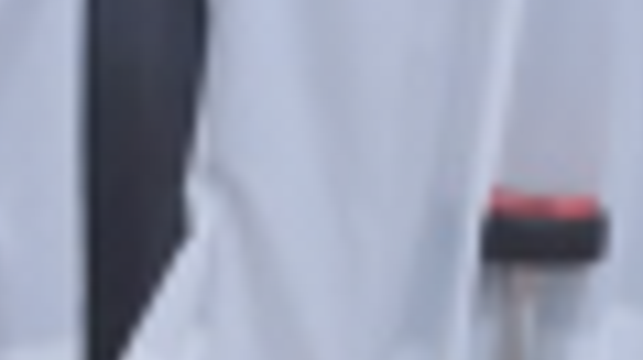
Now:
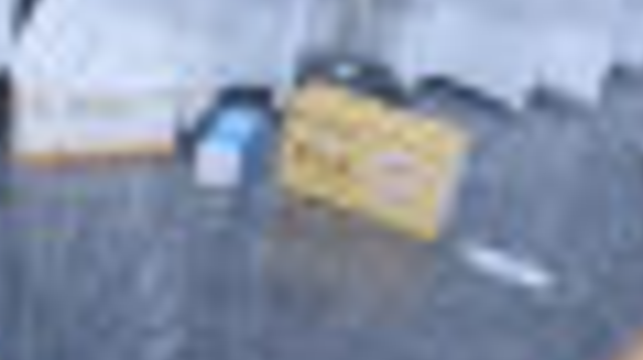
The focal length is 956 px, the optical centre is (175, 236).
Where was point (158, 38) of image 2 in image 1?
out of view
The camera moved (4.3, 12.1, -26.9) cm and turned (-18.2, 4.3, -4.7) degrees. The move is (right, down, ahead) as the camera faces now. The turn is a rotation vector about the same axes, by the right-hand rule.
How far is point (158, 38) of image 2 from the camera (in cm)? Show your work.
In image 1: out of view, so can't triangulate
Depth by eye ~ 101.2 cm
